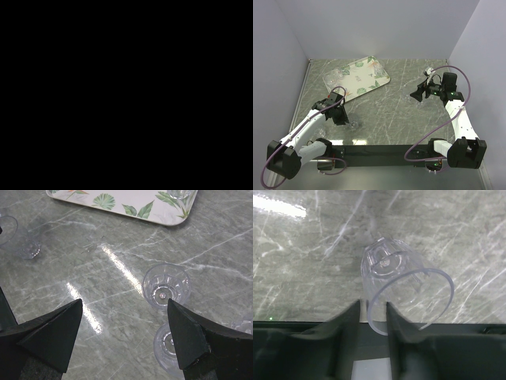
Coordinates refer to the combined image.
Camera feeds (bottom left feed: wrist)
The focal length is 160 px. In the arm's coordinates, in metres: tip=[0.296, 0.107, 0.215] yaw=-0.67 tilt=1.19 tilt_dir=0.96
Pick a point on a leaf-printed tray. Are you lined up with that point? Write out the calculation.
Leaf-printed tray: pixel (130, 204)
Going straight down, the gripper lands at: (142, 320)
Error right in the image ≈ -0.023 m
Error up in the image ≈ 0.316 m
Image right, in the arm's axes = (cos(yaw), sin(yaw)) = (cos(-0.67), sin(-0.67)) = (0.784, -0.621)
Image up, in the arm's axes = (-sin(yaw), cos(yaw)) = (0.621, 0.784)
Move = error right × image right + error up × image up = -0.023 × (0.784, -0.621) + 0.316 × (0.621, 0.784) = (0.178, 0.262) m
Target = tip + move = (0.296, 0.107) + (0.178, 0.262) = (0.474, 0.369) m
Length of the move = √(0.178² + 0.262²) = 0.317 m
Lined up (within 0.02 m)? 0.317 ≥ 0.02, so no
